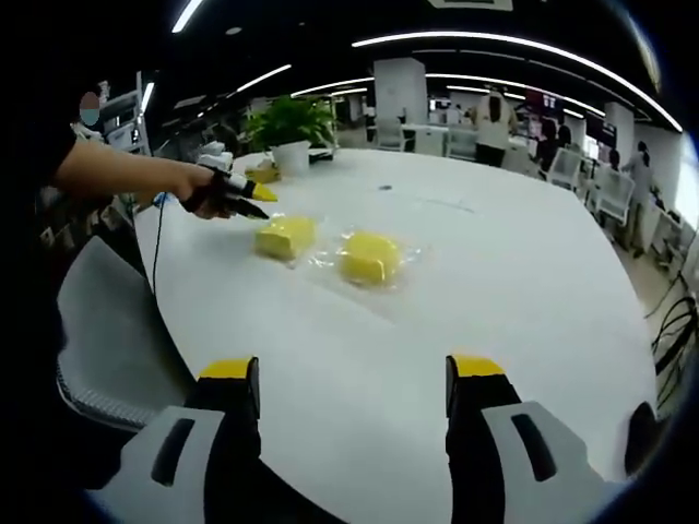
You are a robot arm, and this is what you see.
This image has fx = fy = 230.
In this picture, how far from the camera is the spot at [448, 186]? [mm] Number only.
615
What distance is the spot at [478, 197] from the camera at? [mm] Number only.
541
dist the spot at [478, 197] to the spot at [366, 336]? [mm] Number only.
512
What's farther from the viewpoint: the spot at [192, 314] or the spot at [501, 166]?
spot at [501, 166]
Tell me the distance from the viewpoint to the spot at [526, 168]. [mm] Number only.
2095
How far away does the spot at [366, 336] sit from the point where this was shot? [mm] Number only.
237
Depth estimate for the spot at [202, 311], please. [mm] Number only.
279
